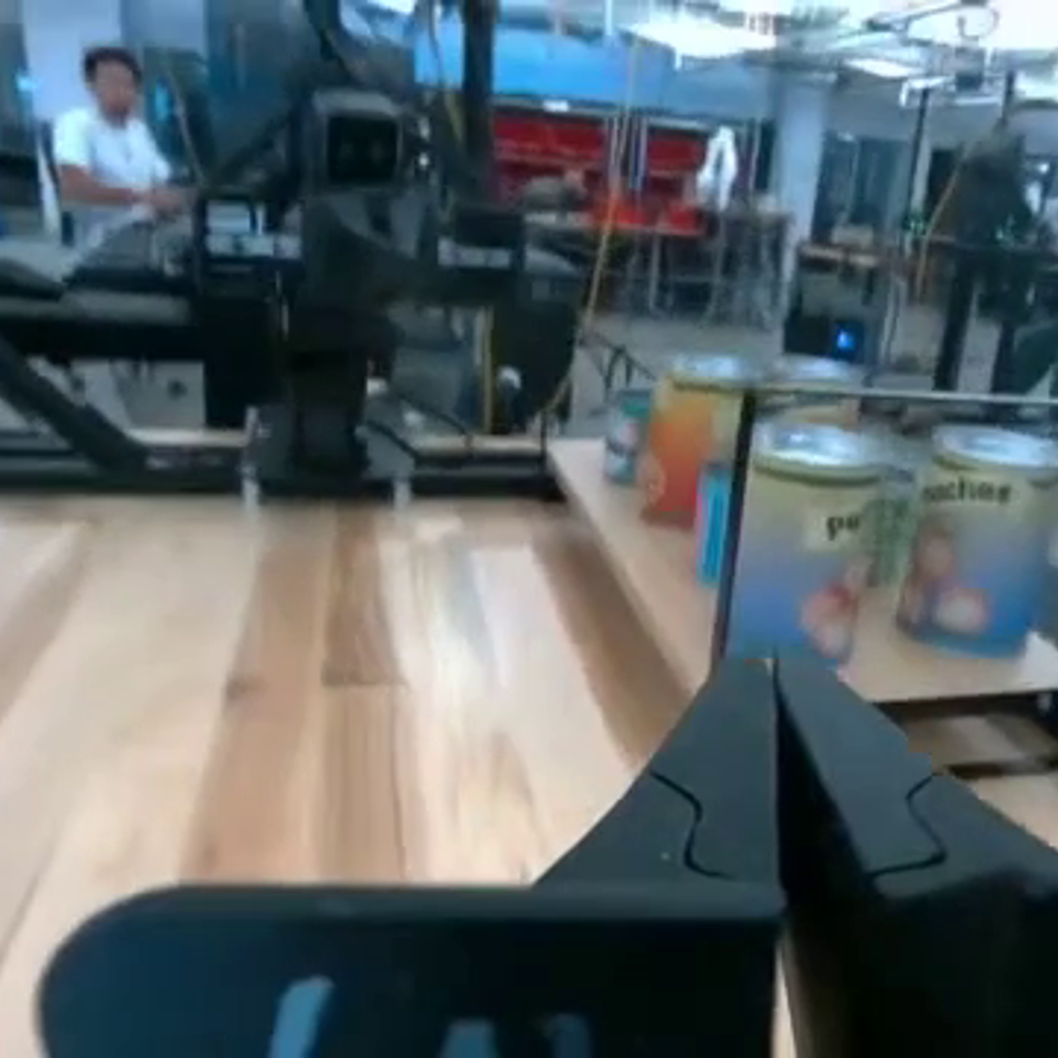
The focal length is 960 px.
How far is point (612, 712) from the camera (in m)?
0.474
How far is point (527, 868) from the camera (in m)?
0.360
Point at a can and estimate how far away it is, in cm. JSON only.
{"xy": [991, 474], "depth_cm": 44.5}
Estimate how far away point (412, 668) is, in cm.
49.7
